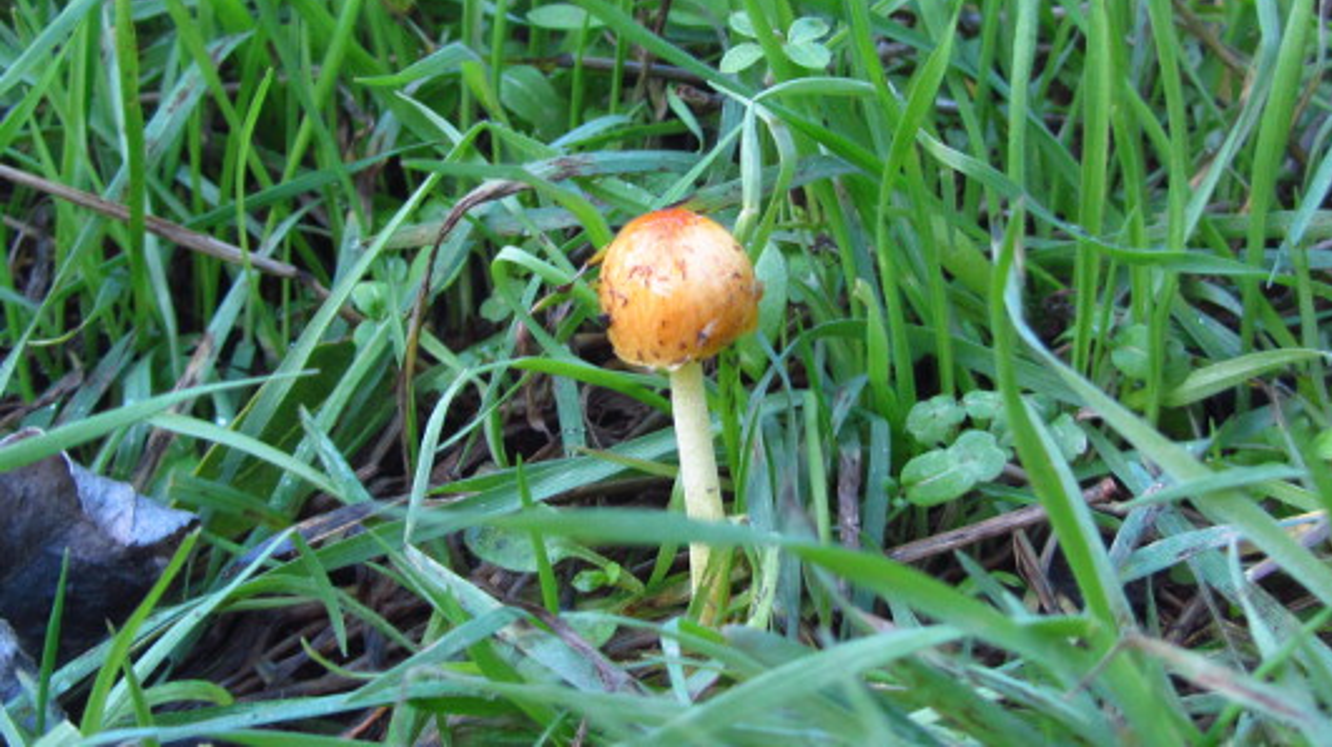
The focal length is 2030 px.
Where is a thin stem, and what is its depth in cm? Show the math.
Pixel: (696, 467)
Endpoints: (686, 364), (711, 610)
Span in the image = √((711 − 686)² + (610 − 364)²) = 247 px
True span ≈ 3.3 cm
Distance from the camera = focal length × true span / span in the image = 2030 × 3.3 / 247 = 27.1 cm
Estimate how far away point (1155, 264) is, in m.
0.29
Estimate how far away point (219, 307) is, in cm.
32.7
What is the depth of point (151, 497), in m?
0.30
